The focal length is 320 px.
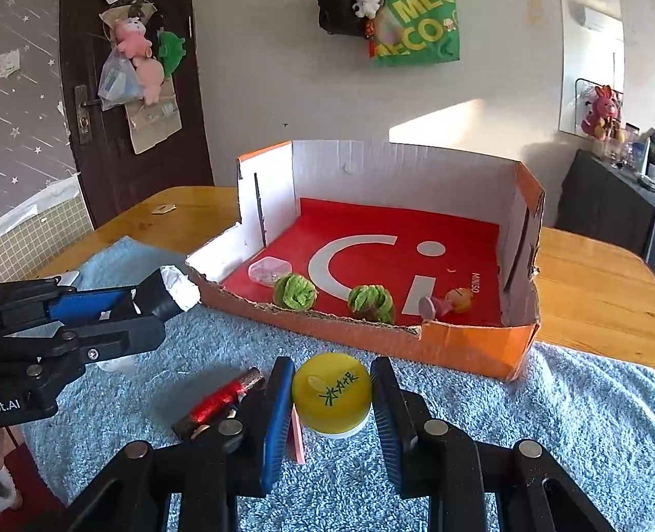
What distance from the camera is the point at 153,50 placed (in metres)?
1.037

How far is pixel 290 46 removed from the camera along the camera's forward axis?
3.884 feet

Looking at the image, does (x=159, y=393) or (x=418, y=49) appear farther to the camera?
(x=418, y=49)

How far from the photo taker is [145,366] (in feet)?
0.722

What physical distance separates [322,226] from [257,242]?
87 millimetres

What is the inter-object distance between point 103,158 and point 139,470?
4.802 ft

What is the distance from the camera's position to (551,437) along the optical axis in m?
0.141

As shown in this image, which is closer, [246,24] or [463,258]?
[463,258]

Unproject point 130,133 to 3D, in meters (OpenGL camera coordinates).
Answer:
(-0.881, 0.613, -1.141)

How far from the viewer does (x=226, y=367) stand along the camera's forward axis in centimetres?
21.9

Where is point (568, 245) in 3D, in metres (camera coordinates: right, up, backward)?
(0.338, 0.035, -0.353)

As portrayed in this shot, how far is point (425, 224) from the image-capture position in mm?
365

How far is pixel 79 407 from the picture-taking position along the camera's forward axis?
179 millimetres

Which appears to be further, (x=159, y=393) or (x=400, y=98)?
(x=400, y=98)

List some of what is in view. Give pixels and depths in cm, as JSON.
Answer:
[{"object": "open orange box", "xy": [482, 349], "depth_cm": 17.1}, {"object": "yellow-lidded jar", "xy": [331, 394], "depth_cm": 10.4}, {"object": "small toy", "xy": [456, 300], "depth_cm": 23.7}, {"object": "blue towel", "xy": [564, 421], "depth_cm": 14.6}]

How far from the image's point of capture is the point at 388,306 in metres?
0.230

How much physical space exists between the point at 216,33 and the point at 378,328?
1.748 m

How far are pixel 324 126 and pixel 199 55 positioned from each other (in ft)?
2.820
